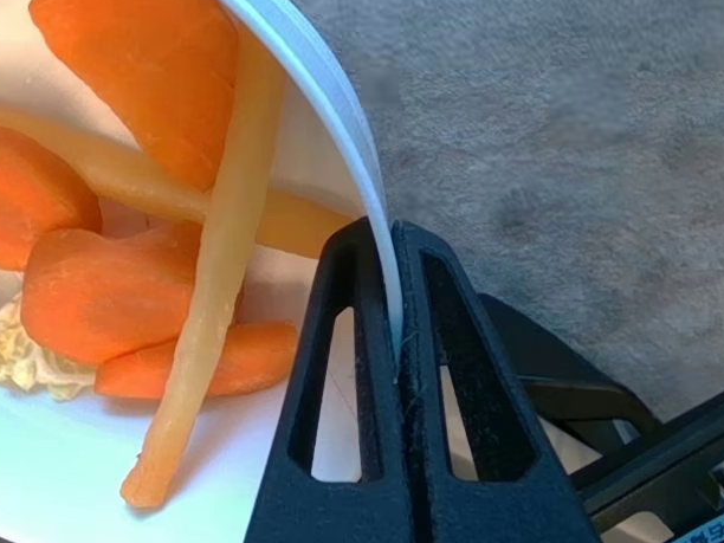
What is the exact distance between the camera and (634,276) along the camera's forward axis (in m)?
0.790

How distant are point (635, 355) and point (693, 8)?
1.171 feet

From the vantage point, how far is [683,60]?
691mm

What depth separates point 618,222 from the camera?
30.16 inches

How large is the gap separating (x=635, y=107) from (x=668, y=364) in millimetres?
292

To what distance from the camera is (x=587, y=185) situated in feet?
2.456

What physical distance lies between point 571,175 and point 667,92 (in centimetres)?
11.1

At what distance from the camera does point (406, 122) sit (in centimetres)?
72.2

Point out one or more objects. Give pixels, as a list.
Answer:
- scraps [110,165]

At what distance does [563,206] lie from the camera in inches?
29.89

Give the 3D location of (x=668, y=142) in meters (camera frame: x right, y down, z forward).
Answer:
(0.288, -0.121, 0.727)

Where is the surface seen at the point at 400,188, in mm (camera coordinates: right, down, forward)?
(36, -79, 734)

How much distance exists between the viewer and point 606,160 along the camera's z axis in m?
0.737

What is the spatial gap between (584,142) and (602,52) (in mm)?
84

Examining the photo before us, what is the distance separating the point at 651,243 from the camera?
0.774 m
